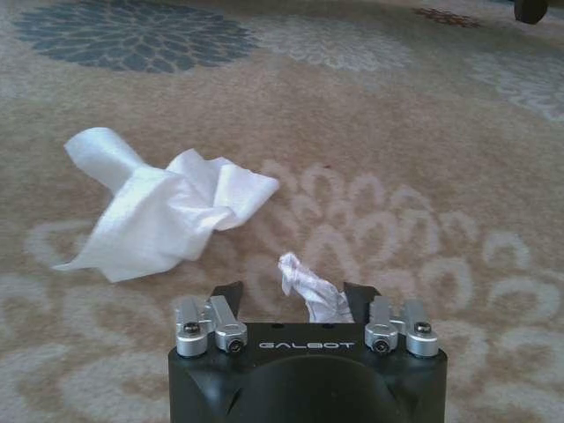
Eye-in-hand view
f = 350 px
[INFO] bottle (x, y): No bottle visible
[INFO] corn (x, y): No corn visible
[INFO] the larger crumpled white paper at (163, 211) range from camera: 21.1 centimetres
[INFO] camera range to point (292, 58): 55.9 centimetres
